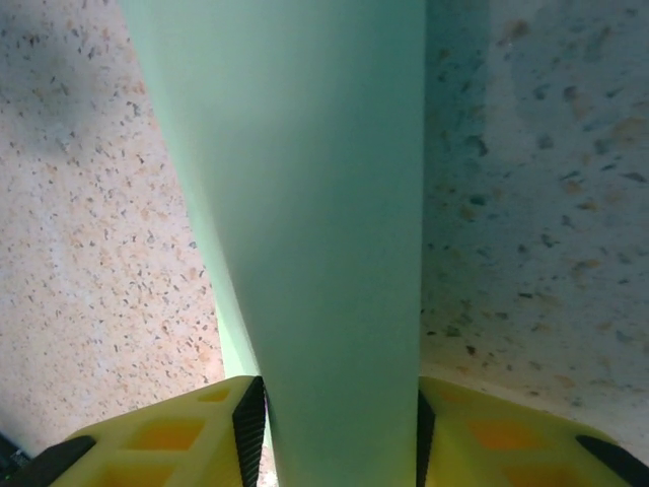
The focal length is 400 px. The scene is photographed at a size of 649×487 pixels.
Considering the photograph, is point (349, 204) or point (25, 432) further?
point (25, 432)

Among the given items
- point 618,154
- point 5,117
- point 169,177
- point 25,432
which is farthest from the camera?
point 25,432

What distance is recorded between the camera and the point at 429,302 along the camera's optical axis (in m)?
0.092

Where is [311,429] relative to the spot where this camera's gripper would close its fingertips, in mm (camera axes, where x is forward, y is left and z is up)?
(-3, 5, -7)

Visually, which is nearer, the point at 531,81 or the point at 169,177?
the point at 531,81

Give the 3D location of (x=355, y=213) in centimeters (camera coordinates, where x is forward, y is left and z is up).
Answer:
(7.7, -0.6, 0.7)

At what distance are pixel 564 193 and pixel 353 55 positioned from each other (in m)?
0.045

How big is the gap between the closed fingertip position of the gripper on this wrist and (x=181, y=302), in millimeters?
75

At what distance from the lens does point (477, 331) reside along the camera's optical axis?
0.290 feet

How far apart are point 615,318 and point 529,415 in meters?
0.025

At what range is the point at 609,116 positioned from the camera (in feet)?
0.207

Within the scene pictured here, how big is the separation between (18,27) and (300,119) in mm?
125

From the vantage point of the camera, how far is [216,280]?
12.6 cm

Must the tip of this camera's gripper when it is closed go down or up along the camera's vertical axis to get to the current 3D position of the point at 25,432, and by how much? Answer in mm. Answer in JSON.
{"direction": "down", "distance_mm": 118}

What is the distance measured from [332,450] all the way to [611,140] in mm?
82

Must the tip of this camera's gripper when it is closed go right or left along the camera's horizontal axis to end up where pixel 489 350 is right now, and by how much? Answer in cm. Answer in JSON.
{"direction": "right", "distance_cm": 3.5}

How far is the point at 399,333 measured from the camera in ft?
0.266

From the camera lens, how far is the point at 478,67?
7.0 cm

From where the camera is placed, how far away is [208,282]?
13.1cm

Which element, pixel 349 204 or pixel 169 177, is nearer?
pixel 349 204

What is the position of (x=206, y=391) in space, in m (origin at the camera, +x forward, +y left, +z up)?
(0.080, 0.024, -0.029)

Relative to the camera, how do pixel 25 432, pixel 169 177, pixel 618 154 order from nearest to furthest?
1. pixel 618 154
2. pixel 169 177
3. pixel 25 432

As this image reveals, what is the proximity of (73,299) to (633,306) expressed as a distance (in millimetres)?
212

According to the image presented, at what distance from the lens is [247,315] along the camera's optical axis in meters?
0.097

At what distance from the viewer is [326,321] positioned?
8.2 centimetres

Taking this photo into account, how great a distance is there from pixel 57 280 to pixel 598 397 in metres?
0.215

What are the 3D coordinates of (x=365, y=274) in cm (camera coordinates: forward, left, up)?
(7.9, -0.8, -0.5)
